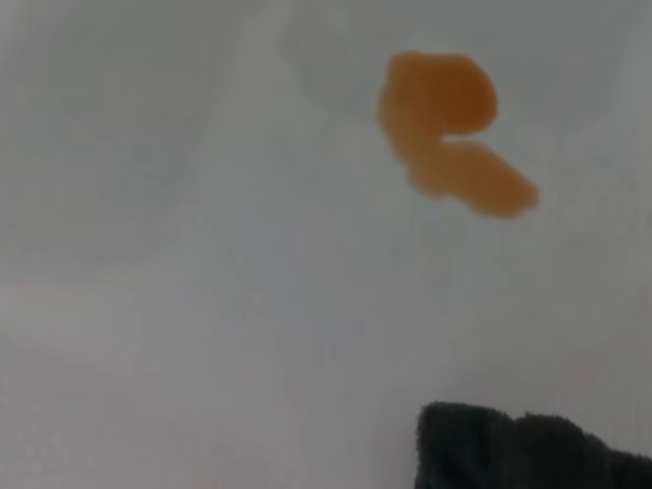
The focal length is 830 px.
From the viewpoint of this photo, the spot at [329, 21] is 0.291 m away.
The camera depth at the spot at [252, 284] is 0.247 m.
A string stretched from the spot at [532, 32] to the spot at [329, 21] would measure 0.071 m.
Along the camera's viewing axis, the spot at [481, 186] is 0.259 m out.
The depth of the spot at [452, 291] is 0.243 m.
The vector from the spot at [412, 148] to the spot at [452, 291] has a length of 0.051 m.
